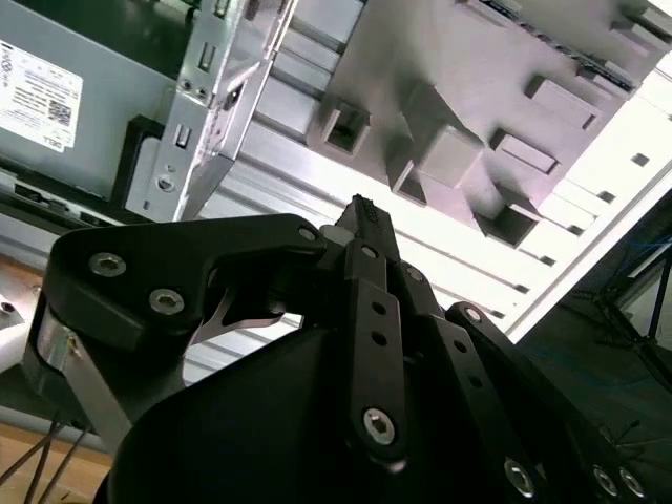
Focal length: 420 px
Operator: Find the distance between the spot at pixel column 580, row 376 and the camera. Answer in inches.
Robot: Maybe 64.7 in.
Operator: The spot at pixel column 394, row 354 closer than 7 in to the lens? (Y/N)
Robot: Y
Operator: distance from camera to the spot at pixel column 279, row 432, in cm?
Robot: Roughly 6.5 cm from the viewpoint.
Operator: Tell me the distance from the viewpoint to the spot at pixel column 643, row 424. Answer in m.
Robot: Roughly 1.795 m.
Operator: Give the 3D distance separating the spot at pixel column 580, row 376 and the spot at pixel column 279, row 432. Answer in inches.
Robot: approx 75.7 in
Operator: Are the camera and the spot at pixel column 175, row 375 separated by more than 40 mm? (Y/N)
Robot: Y
